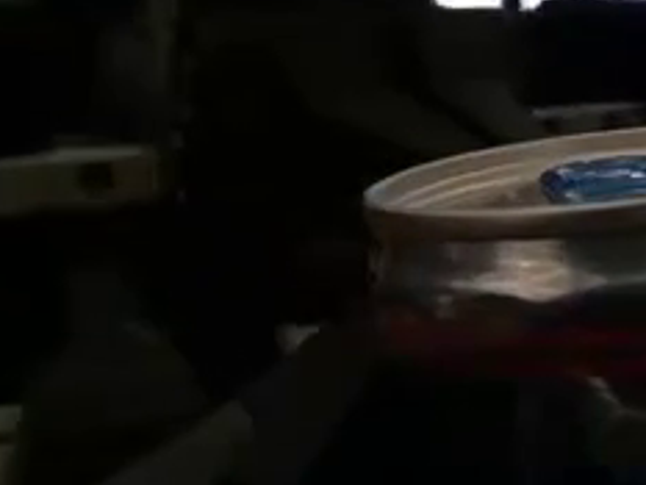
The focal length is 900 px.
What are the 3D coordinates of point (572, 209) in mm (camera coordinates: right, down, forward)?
(21, -3, 75)

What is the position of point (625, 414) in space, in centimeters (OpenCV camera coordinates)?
(2.5, 1.4, 7.3)

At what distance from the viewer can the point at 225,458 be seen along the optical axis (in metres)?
0.070

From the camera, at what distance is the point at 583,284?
0.074m

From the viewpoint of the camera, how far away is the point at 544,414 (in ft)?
0.249

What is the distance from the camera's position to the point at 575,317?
7.4 centimetres

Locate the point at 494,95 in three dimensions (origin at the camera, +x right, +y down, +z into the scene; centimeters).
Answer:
(3.1, -2.6, 16.0)

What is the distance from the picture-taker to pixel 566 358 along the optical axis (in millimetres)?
74

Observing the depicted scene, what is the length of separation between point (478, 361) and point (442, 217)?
0.52 inches

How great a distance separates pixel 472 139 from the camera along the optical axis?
0.470ft

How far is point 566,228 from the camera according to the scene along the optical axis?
7.5cm

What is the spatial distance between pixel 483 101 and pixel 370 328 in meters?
0.075

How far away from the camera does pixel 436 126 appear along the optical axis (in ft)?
0.484

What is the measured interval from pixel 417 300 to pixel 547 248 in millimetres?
14

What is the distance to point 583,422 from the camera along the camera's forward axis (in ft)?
0.245
